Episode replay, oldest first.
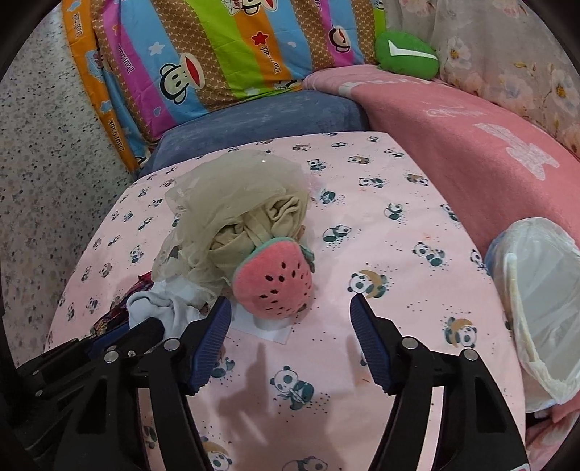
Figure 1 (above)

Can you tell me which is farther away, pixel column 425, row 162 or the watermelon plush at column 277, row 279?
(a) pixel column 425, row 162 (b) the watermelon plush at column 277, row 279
a

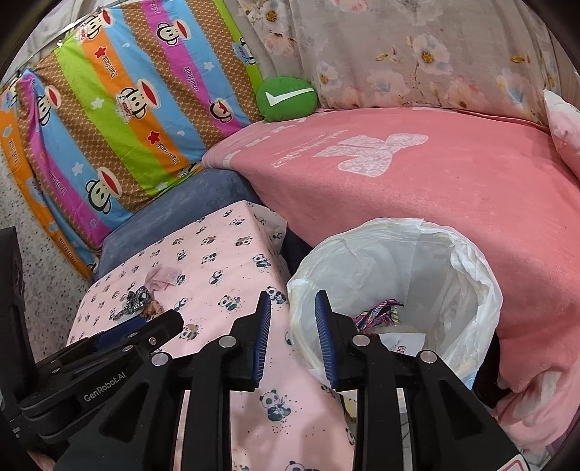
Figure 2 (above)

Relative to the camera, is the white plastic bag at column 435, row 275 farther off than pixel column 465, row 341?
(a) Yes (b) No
a

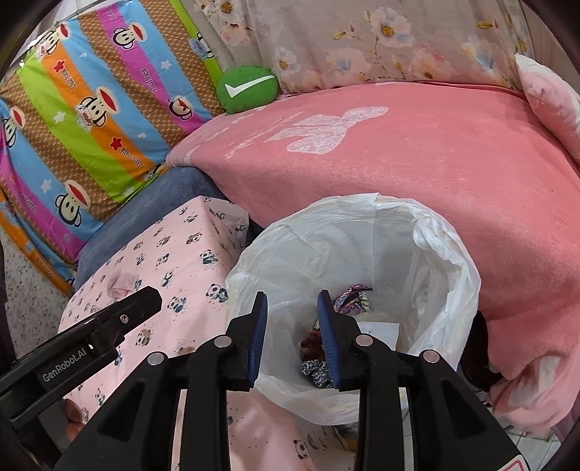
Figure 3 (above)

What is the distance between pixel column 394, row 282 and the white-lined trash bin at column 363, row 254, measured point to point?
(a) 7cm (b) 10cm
a

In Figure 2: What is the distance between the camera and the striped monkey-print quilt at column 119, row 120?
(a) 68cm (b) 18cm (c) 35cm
a

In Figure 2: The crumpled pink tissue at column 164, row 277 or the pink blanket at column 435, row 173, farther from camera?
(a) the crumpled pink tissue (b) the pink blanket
a

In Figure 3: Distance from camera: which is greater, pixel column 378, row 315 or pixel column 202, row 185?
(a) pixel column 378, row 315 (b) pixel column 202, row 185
b

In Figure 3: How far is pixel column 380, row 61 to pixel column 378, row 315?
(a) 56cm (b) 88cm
b

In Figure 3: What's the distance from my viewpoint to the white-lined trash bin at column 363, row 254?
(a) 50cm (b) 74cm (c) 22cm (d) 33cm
d

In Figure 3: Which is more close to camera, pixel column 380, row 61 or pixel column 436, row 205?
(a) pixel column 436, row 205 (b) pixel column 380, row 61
a

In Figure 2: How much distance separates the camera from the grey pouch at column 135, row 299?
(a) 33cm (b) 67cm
a

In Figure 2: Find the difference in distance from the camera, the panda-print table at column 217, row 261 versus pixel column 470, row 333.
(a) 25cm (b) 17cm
a

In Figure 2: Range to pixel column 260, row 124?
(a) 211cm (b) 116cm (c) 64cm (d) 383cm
b

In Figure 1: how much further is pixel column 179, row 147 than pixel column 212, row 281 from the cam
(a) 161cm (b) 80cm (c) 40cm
c

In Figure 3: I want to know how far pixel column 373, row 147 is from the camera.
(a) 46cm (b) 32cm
b

